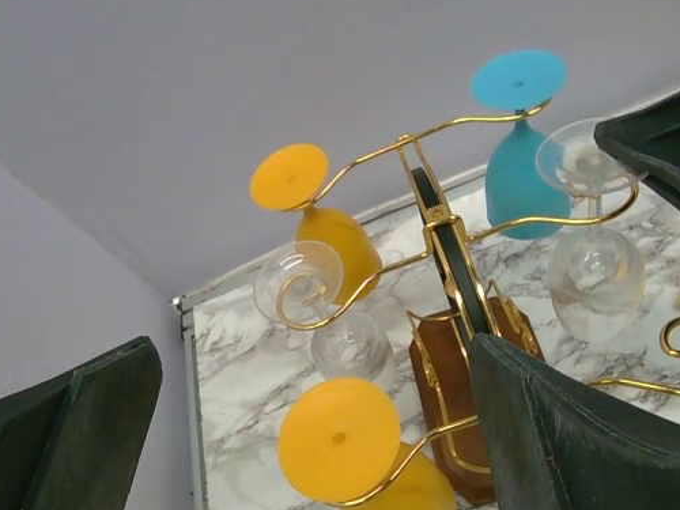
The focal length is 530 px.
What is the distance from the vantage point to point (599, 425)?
0.082 meters

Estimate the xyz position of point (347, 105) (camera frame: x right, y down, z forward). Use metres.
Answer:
(0.009, -0.176, 0.638)

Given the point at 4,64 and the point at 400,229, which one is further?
the point at 400,229

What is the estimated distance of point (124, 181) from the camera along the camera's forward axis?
0.647 metres

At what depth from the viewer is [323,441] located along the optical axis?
1.004ft

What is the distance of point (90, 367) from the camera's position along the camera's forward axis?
112 millimetres

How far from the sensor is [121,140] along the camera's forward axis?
0.605 meters

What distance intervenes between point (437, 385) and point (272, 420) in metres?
0.206

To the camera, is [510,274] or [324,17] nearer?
[324,17]

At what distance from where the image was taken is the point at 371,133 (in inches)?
26.62

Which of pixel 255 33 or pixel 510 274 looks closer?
pixel 255 33

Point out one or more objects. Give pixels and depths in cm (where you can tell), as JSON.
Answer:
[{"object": "blue glass", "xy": [518, 165]}, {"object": "rack", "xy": [444, 240], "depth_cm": 34.7}]

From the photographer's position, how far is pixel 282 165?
1.589ft

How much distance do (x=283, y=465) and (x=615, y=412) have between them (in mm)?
250

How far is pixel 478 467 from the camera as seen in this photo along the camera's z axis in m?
0.492

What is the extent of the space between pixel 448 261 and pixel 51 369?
41.4 centimetres

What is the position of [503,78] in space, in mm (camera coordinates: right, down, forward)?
(137, -148, 452)

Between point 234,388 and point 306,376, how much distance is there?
0.100 metres
